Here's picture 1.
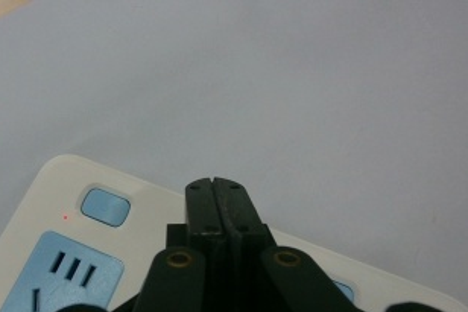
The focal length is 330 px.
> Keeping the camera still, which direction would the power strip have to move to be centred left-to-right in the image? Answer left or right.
right
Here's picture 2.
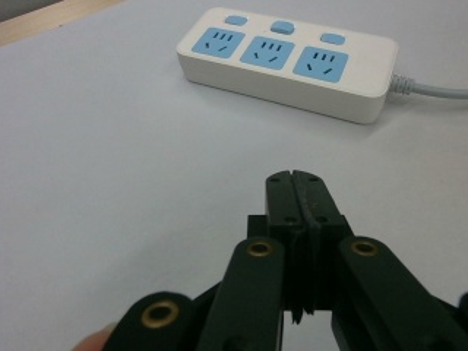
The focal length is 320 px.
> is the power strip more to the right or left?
right
